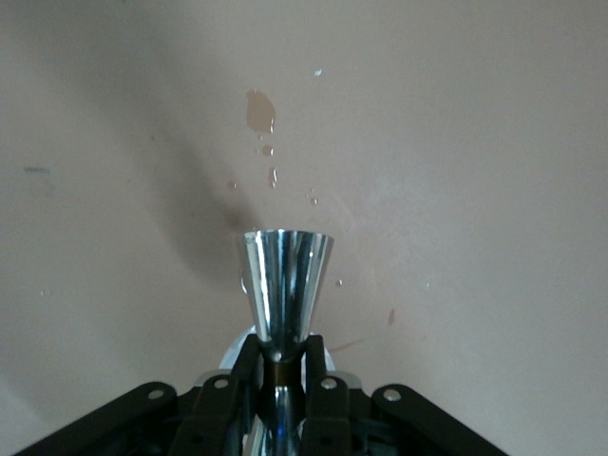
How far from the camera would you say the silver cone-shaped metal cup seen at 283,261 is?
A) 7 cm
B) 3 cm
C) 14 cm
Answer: C) 14 cm
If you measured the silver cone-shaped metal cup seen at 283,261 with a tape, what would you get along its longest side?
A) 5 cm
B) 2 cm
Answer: A) 5 cm
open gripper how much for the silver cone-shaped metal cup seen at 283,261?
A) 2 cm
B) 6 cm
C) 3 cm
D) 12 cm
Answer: C) 3 cm
